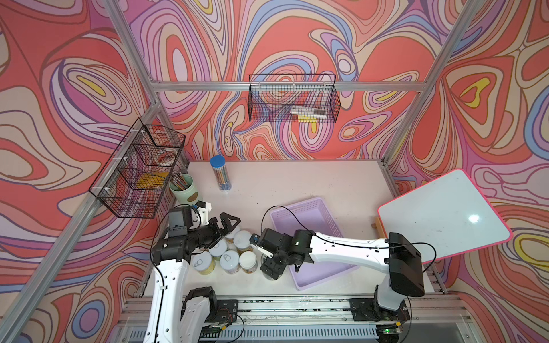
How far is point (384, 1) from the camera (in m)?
0.717
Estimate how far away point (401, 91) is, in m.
0.954
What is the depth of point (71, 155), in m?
0.569
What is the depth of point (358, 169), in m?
1.266
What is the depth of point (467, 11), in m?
0.705
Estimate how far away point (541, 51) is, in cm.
53.1
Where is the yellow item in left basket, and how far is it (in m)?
(153, 180), 0.727 m
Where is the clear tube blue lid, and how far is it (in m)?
(218, 162), 0.950 m
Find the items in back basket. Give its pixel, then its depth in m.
(305, 114), 0.922 m
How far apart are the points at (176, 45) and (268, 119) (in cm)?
48.1
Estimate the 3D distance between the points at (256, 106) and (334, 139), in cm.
46.1
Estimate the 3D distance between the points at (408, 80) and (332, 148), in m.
0.466
